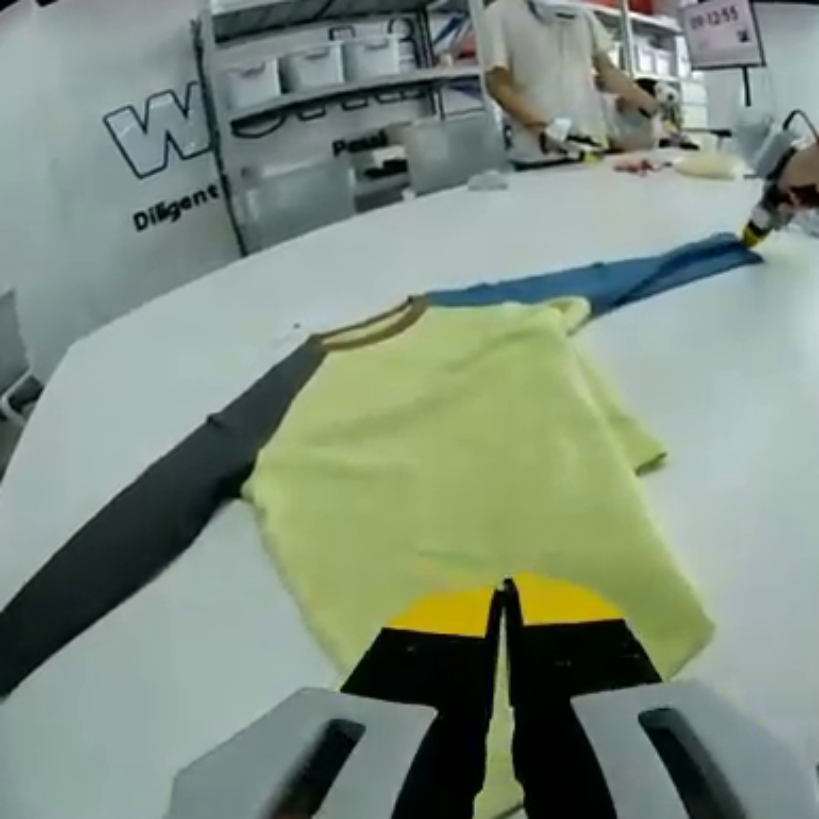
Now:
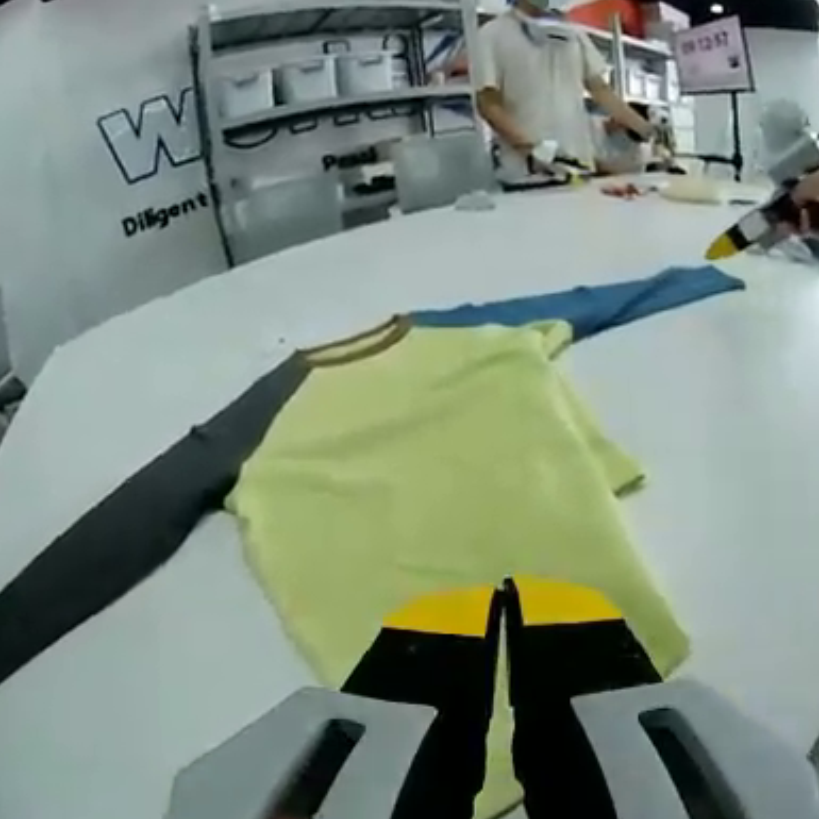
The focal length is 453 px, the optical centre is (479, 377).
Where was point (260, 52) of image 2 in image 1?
[265, 41]
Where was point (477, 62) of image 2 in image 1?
[485, 43]
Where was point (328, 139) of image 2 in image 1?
[337, 124]
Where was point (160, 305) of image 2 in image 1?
[174, 297]
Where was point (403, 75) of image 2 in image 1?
[410, 58]
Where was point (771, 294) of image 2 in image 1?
[788, 268]
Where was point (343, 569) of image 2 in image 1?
[361, 554]
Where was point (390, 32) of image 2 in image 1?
[395, 17]
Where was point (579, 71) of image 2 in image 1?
[588, 49]
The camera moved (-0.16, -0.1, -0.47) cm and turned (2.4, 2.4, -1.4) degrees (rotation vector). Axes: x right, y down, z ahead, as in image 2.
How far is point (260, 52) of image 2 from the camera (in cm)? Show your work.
In image 1: (265, 41)
Lens distortion: too large to triangulate
Depth ~ 189.9 cm
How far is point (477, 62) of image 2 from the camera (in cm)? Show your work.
In image 1: (485, 43)
Lens distortion: too large to triangulate
Depth ~ 128.7 cm
